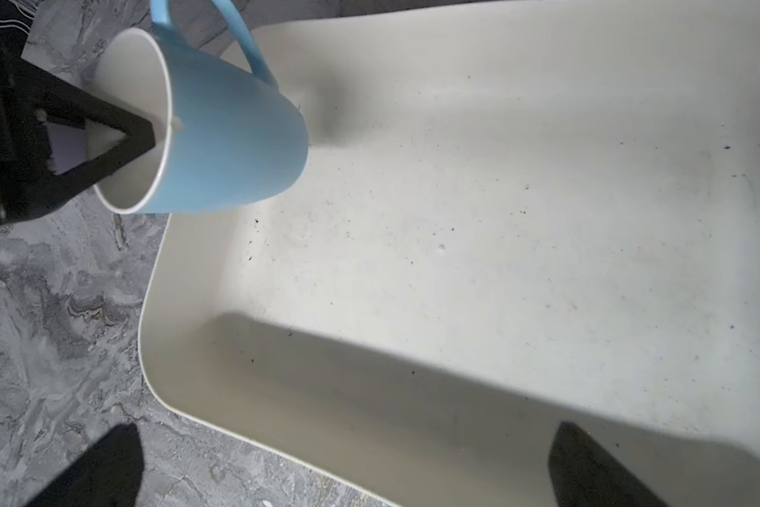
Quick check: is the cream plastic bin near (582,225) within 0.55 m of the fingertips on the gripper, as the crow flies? yep
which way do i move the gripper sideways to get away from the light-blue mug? right
